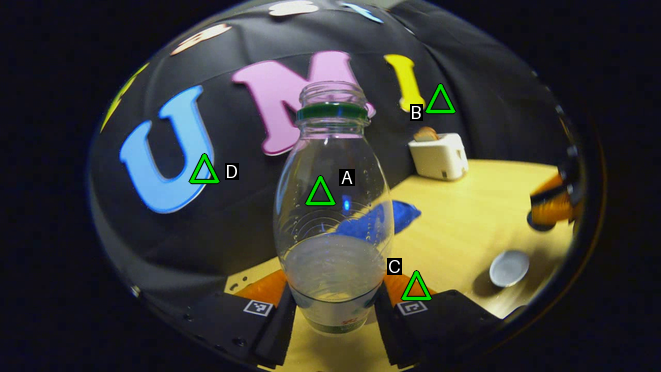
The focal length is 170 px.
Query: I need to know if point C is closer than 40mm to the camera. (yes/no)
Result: no
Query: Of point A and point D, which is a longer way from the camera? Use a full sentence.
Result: From the camera's viewpoint, the farther of point A and point D is point D.
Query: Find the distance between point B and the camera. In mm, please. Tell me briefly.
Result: The camera sees point B at a depth of 448mm.
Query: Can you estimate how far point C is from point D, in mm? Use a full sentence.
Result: Point C lies at a distance from point D of about 403mm.
